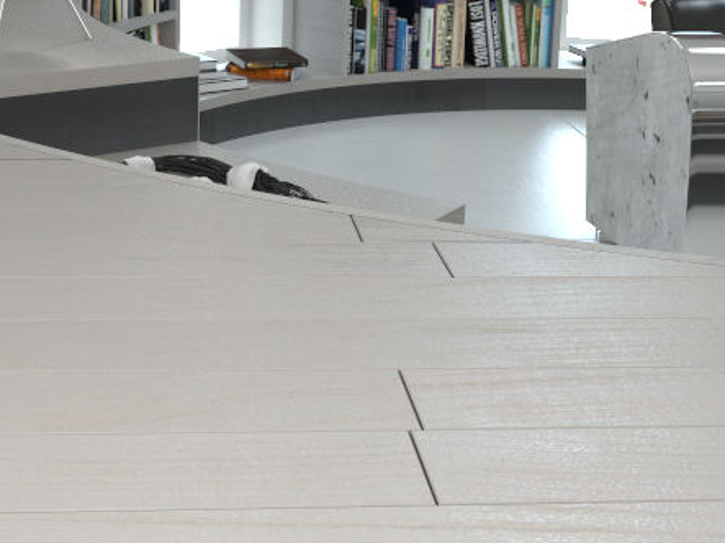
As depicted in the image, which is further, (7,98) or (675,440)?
(7,98)

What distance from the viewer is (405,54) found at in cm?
570

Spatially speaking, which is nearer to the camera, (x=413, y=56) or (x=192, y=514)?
(x=192, y=514)

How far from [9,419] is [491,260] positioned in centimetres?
65

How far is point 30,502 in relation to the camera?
1069 millimetres

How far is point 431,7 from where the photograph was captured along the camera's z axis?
18.9 feet

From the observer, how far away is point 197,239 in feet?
5.58

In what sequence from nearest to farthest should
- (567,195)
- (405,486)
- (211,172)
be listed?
1. (405,486)
2. (211,172)
3. (567,195)

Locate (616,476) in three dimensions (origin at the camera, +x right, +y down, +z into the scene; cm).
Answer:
(20, 16, 116)

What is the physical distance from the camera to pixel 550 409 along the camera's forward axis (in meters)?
1.27

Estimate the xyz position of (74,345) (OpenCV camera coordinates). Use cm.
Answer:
(-27, 7, 137)

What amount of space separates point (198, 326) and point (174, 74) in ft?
4.94

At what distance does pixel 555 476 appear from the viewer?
1151 millimetres

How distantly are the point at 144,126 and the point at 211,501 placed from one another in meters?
1.84

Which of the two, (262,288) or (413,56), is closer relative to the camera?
(262,288)

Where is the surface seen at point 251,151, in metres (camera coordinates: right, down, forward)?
(-0.39, -0.42, 5.07)

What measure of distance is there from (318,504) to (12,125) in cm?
173

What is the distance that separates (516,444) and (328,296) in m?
0.38

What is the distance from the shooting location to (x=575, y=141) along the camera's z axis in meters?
5.42

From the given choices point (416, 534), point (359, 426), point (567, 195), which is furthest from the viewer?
point (567, 195)

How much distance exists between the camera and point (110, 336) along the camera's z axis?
1393 mm

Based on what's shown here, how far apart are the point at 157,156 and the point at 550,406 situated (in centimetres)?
165

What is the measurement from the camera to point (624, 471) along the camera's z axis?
116cm
